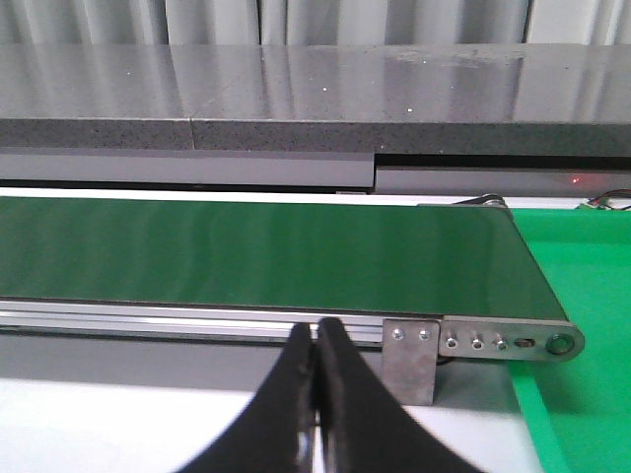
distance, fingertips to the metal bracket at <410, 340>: 19.2 cm
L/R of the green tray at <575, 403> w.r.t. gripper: right
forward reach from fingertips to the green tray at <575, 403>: 15.7 cm
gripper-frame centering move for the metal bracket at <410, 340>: 5.6 cm right, 9.9 cm down
